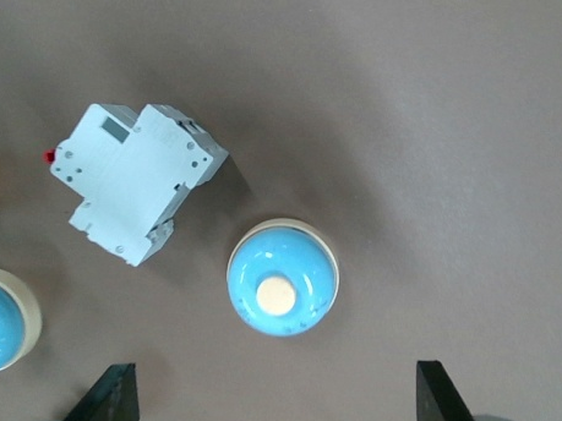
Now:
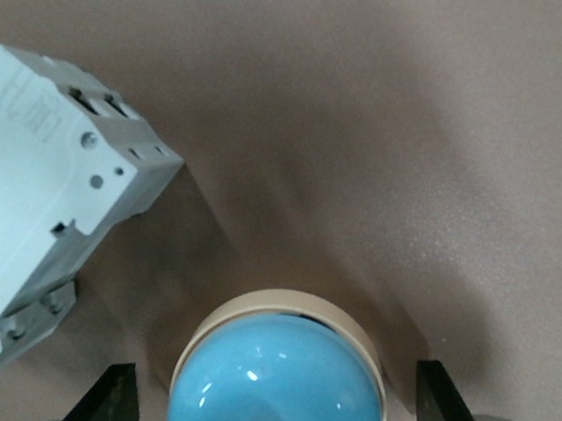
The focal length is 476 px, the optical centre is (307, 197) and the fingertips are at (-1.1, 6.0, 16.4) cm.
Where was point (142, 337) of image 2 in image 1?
[209, 247]
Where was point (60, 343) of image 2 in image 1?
[166, 253]
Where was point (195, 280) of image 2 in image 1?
[236, 216]
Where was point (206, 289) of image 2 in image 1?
[242, 220]
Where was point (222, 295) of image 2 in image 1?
[251, 223]
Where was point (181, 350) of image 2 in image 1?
[233, 249]
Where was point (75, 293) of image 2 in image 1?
[173, 225]
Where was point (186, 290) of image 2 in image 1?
[232, 221]
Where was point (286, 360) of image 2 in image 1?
[286, 248]
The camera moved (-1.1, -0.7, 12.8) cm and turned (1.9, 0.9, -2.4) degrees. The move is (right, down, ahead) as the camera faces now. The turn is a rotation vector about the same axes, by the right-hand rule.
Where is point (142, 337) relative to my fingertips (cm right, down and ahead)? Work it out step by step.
Same point in image 1: (209, 247)
Lens distortion: small
Corrected for the turn = (209, 247) rotated by (-1.9, -0.9, 2.4) degrees = (198, 259)
Disparity in y = 259 - 337 = -78 px
Pixels from centre = 259 - 197 = 62 px
Depth = (focal length · move down - pixels from centre · move ahead) / disparity = (476 · (-0.7) - 62 · 12.8) / (-78) = (-333.2 - 793.6) / (-78) = -1126.8 / (-78) = 14.4 cm
Right of the camera = (x - centre x) · depth / focal length = (142 - 307) · 14.4 / 476 = -5.0 cm
Down from the camera = (y - centre y) · depth / focal length = (337 - 197) · 14.4 / 476 = 4.2 cm
From the fingertips = (right, down, depth) - fingertips = (-5.0, 4.2, 14.4) - (-1.1, 6.0, 16.4) = (-3.9, -1.8, -2.0) cm
Between the fingers? no
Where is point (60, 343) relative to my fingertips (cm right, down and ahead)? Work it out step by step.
Same point in image 1: (166, 253)
Lens distortion: small
Corrected for the turn = (166, 253) rotated by (-1.9, -0.9, 2.4) degrees = (155, 263)
Disparity in x = 155 - 60 = 95 px
Pixels from centre = 155 - 307 = -152 px
Depth = (focal length · move right - pixels from centre · move ahead) / disparity = (476 · (-1.1) - (-152) · 12.8) / 95 = (-523.6 - (-1945.6)) / 95 = 1422 / 95 = 15.0 cm
Right of the camera = (x - centre x) · depth / focal length = (60 - 307) · 15.0 / 476 = -7.8 cm
Down from the camera = (y - centre y) · depth / focal length = (343 - 197) · 15.0 / 476 = 4.6 cm
From the fingertips = (right, down, depth) - fingertips = (-7.8, 4.6, 15.0) - (-1.1, 6.0, 16.4) = (-6.7, -1.4, -1.4) cm
Between the fingers? no
